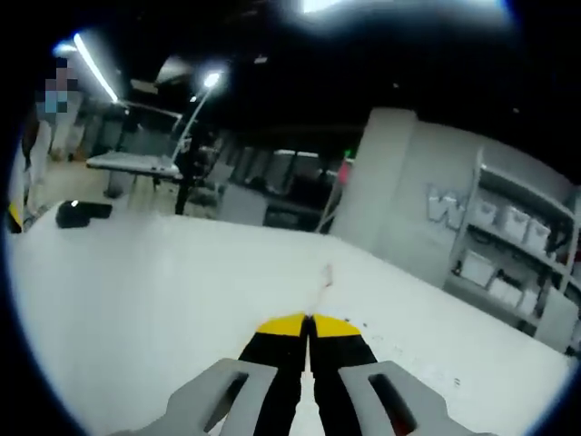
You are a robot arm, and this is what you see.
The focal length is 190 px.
Prompt: Depth of the bag located at (322, 283) from the viewer?
Response: It's about 0.41 m away.

Prompt: Pixel (291, 221) is it farther from camera than pixel (457, 272)? Yes or no?
Response: Yes

Prompt: Tell me the distance from the camera to pixel (398, 140).
Response: Around 2.25 m.

Prompt: Say which is more distant from the camera: pixel (211, 249) or pixel (231, 192).
Response: That would be pixel (231, 192).

Prompt: Please tell me whether pixel (439, 313) or pixel (398, 183) is farther from the camera.
Response: Pixel (398, 183), by depth.

